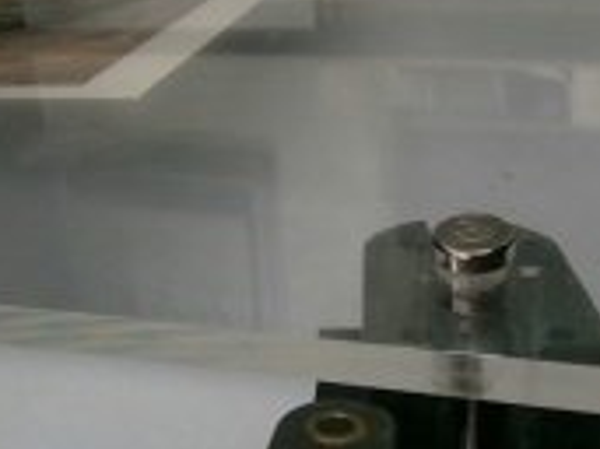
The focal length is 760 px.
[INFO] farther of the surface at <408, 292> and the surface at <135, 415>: surface at <135, 415>
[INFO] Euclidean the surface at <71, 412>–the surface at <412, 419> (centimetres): 10.0
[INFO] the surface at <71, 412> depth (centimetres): 15.7
